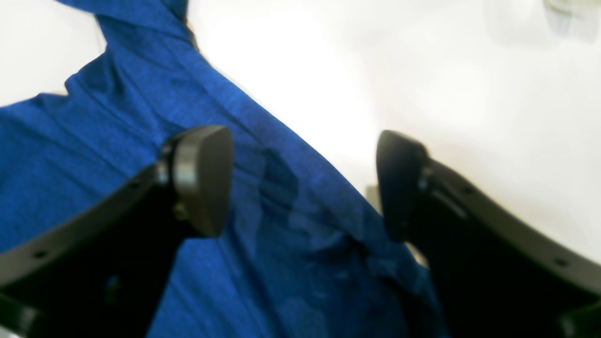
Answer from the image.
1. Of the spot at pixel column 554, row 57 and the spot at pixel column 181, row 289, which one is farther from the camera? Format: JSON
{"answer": "spot at pixel column 181, row 289"}
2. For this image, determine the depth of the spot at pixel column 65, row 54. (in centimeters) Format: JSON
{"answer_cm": 18.4}
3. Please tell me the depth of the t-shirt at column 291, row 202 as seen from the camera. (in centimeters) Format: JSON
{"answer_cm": 15.9}
